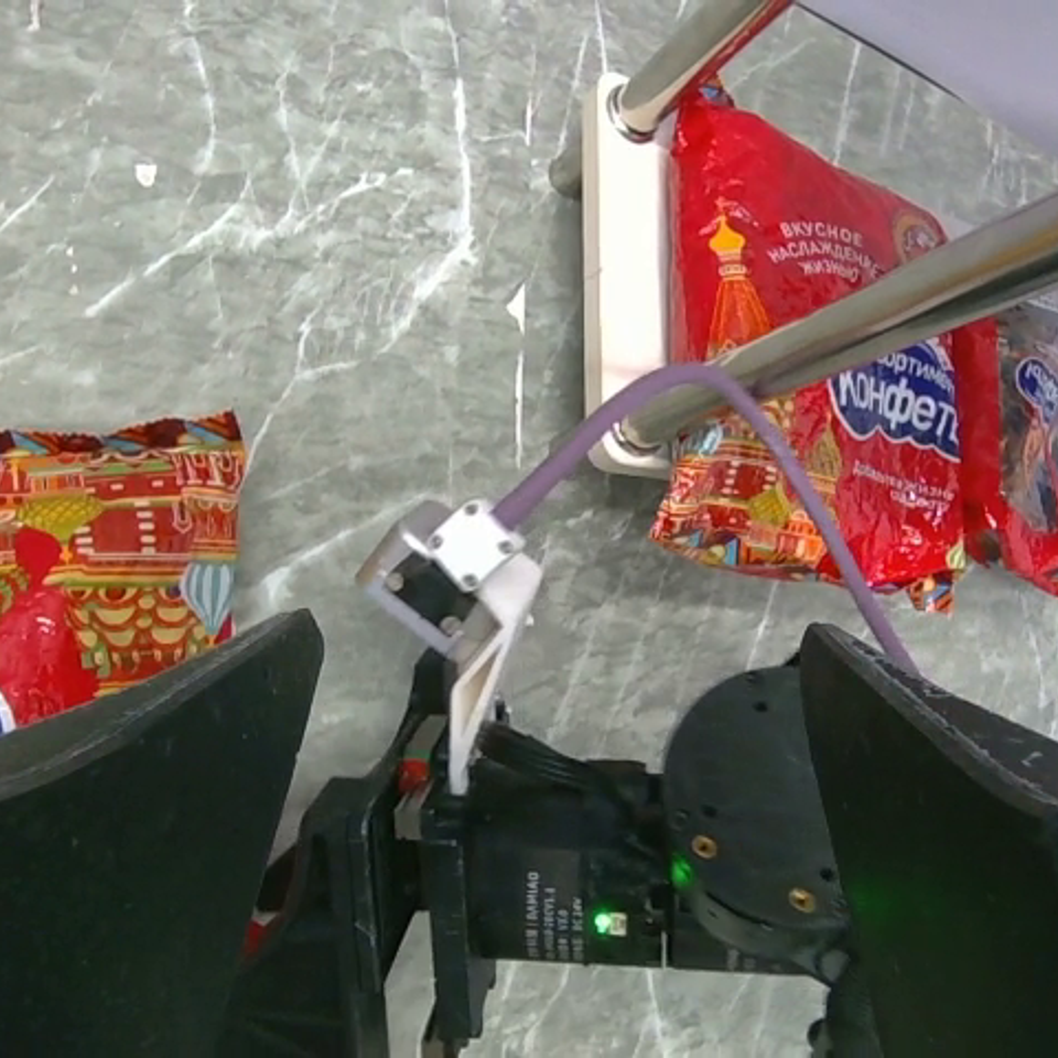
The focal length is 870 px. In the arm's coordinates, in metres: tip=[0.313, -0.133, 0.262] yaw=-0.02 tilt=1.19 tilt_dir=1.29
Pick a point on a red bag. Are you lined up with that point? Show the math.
Red bag: at (781, 232)
Where the gripper would land if lowered vertically: (248, 690)
Offset right in the image ≈ 0.185 m
Offset up in the image ≈ 0.210 m
Image right, in the arm's axes = (cos(yaw), sin(yaw)) = (cos(-0.02), sin(-0.02)) = (1.000, -0.020)
Image up, in the arm's axes = (-sin(yaw), cos(yaw)) = (0.020, 1.000)
Move = offset right × image right + offset up × image up = 0.185 × (1.000, -0.020) + 0.210 × (0.020, 1.000) = (0.189, 0.206) m
Goal = tip + move = (0.313, -0.133) + (0.189, 0.206) = (0.502, 0.073) m
Distance to move = √(0.189² + 0.206²) = 0.280 m
Lined up (within 0.02 m)? 0.280 ≥ 0.02, so no
